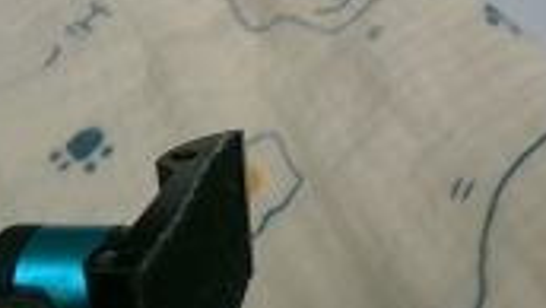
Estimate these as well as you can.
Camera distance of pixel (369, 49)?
Somewhere near 6.6 inches.

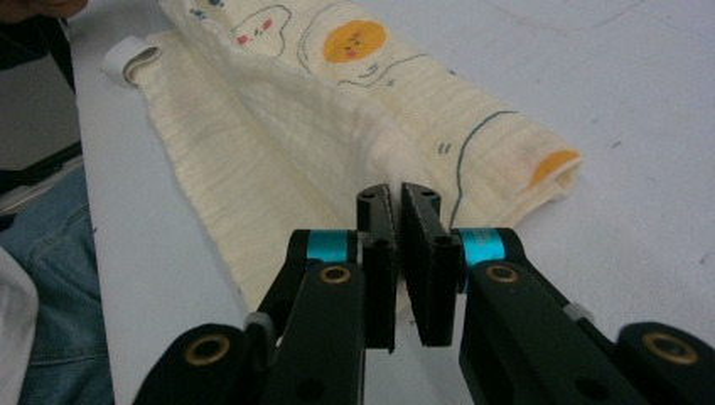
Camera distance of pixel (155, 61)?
Somewhere near 10.9 inches.

